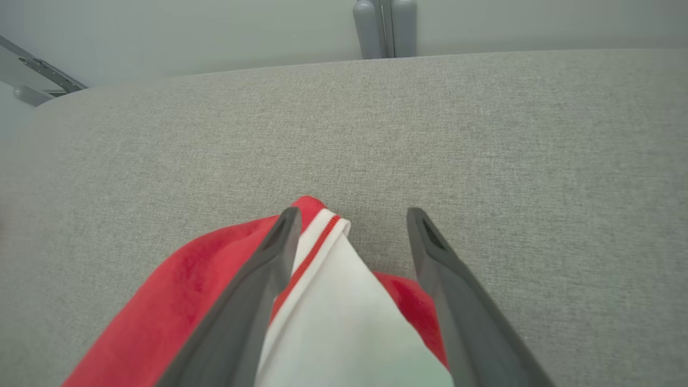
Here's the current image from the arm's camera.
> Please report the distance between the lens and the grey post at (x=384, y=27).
47.8 cm
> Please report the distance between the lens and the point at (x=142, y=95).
30.2 cm
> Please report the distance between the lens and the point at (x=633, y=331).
12.9 cm
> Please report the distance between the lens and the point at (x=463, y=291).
7.0 cm
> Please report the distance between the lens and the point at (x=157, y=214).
22.4 cm
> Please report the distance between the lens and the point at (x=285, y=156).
21.3 cm
